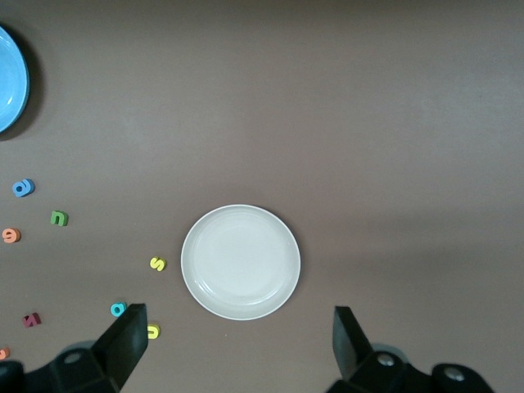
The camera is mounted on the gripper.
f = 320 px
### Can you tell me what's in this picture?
A round white plate sits on a plain grey-brown surface with small colorful letters to its left, part of a blue plate at the upper left edge, and two dark gripper fingers at the bottom.

### Estimate the distance from the camera to the beige plate at (240, 261).
About 54.3 cm from the camera.

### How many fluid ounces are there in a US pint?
16 fluid ounces

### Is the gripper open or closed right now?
It's open.

### Teleop here, how wide is the beige plate at (240, 261) so I can set the jaws?
Looks like 19.9 cm.

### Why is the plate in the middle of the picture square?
It isn't square; the plate in the middle is round.

